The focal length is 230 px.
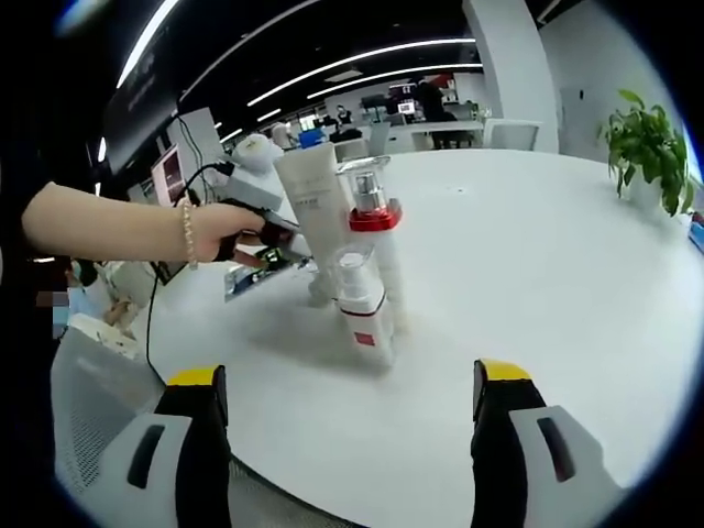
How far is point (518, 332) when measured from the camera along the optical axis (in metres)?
0.18

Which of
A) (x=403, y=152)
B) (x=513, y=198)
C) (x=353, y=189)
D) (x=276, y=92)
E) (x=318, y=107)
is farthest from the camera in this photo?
(x=318, y=107)

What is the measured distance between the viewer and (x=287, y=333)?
273mm

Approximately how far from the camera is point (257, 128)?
4.62 meters

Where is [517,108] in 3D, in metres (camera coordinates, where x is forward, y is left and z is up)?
(1.599, -1.851, 1.711)

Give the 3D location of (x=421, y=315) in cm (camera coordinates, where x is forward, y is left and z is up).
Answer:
(24.3, -8.0, -5.6)

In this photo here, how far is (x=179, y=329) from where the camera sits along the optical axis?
336 mm

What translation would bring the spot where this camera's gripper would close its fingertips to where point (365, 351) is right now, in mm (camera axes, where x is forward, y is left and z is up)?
(58, -3, -18)

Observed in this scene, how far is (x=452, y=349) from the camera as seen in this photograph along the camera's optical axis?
19.7cm

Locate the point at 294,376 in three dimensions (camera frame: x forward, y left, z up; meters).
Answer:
(0.219, 0.057, -0.118)

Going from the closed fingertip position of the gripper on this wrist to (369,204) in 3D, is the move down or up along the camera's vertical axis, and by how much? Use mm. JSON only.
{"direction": "up", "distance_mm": 99}

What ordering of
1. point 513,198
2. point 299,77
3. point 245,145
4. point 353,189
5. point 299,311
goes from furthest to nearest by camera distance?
point 299,77
point 513,198
point 299,311
point 245,145
point 353,189

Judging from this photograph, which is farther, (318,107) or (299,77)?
(318,107)

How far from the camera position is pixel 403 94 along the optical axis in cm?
391.3

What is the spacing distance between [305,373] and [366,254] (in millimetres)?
151

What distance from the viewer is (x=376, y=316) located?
0.16 metres

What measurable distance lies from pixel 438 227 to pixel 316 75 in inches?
219.62

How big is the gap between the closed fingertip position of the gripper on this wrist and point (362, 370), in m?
0.09

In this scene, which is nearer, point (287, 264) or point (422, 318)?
point (422, 318)

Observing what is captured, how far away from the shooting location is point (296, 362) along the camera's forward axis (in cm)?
23.4

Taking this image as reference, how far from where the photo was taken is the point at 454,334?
20.9 centimetres

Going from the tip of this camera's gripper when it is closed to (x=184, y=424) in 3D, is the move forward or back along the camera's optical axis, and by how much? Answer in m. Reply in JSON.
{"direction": "back", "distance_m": 0.077}

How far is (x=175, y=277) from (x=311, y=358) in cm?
56.2

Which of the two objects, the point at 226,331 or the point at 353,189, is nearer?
the point at 353,189

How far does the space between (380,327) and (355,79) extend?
231.48 inches

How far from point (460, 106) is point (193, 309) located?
4231 mm

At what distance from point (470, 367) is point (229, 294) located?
39.3cm
